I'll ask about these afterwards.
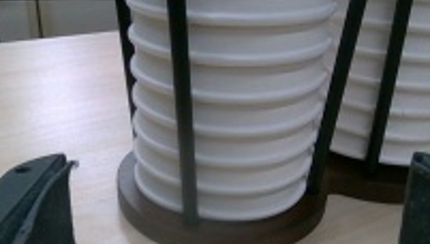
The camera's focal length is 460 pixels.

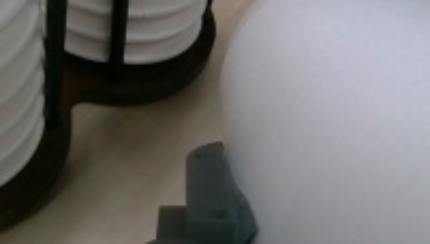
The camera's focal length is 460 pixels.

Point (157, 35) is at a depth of two hundred three millimetres.
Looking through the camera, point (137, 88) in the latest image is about two hundred fourteen millimetres away.
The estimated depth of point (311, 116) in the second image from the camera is eighty-three millimetres.
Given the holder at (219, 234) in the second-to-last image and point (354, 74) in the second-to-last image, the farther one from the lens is point (354, 74) in the second-to-last image.
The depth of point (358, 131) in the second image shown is seventy-four millimetres.
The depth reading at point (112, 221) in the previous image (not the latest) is two hundred fourteen millimetres.
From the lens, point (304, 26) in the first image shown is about one hundred seventy-three millimetres away.
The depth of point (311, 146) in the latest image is seventy-nine millimetres.
